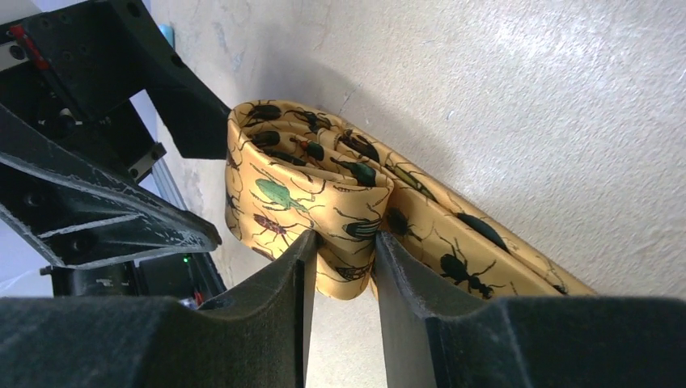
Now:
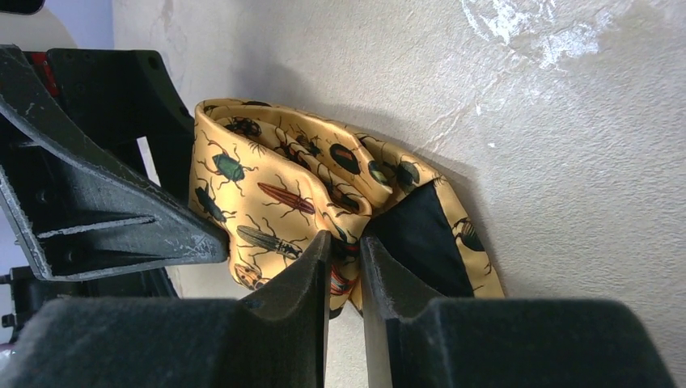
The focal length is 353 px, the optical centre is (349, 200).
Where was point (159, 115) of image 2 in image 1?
moved
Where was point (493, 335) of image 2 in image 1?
on the gripper
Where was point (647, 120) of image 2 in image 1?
out of view
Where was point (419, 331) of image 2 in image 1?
on the gripper
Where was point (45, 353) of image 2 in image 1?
on the gripper
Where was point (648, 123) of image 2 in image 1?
out of view
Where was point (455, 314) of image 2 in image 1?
on the gripper
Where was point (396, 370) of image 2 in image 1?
on the gripper
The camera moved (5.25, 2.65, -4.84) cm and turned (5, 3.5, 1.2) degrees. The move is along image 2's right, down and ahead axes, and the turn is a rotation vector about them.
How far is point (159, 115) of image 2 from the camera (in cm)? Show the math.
Match in image 1: it moved, so can't triangulate
Depth ≈ 20.0 cm
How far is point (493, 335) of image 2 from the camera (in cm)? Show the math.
Match in image 1: it moves with the camera, so can't triangulate
Depth ≈ 3.2 cm
